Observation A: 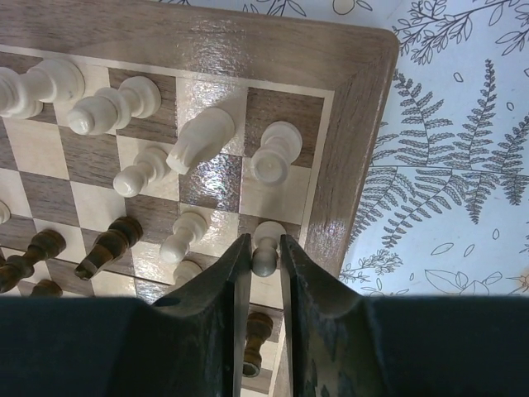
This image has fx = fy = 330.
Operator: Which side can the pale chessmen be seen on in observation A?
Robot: left
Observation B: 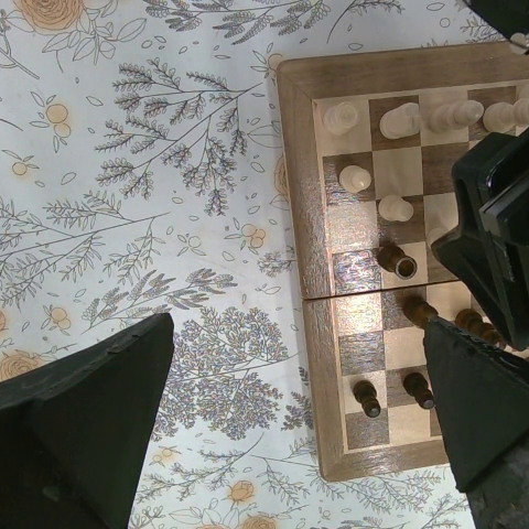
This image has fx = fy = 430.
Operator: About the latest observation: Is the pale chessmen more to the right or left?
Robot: right
